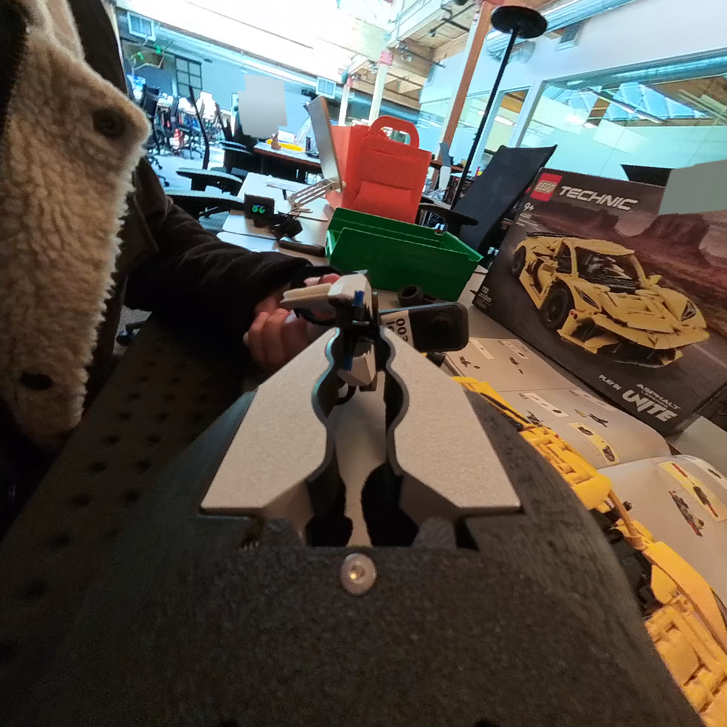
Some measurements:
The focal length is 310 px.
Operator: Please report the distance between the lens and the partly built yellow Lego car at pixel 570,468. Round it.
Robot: 8 in
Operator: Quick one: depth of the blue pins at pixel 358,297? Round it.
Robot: 6 in
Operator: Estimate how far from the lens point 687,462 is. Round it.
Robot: 13 in
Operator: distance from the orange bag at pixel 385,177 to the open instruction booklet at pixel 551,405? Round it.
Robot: 36 in
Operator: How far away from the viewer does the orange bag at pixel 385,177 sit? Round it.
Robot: 39 in
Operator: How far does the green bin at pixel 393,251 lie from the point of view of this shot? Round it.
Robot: 22 in
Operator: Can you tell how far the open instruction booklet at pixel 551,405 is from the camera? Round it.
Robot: 15 in
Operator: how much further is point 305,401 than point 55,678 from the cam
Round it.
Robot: 2 in
